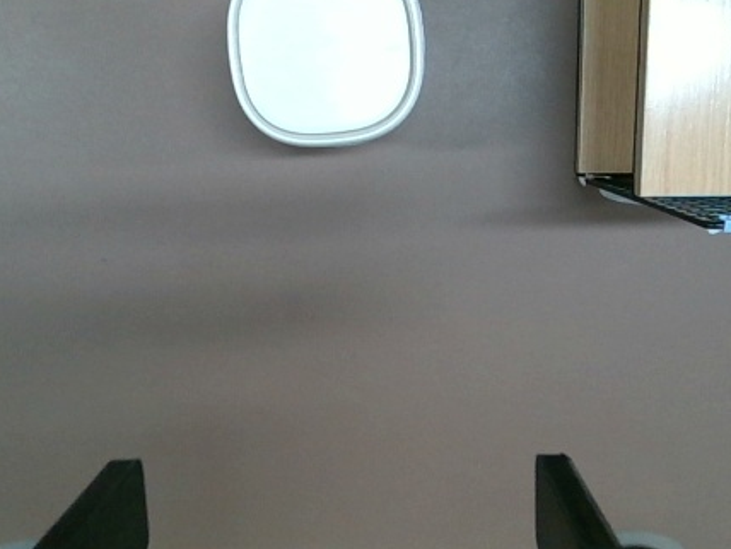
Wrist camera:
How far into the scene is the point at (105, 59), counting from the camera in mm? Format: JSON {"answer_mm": 574}
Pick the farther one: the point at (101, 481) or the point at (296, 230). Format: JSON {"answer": "point at (296, 230)"}
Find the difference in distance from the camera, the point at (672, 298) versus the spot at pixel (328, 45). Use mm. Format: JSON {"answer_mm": 171}
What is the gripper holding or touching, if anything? Nothing
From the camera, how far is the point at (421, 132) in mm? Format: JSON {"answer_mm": 577}
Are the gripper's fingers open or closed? The gripper's fingers are open, with a wide gap between them.
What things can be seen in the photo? A white rounded object with a pale grey rim, a wood-grain object with black mesh at its lower edge, and two dark gripper fingers are in view on a plain brownish-grey surface.
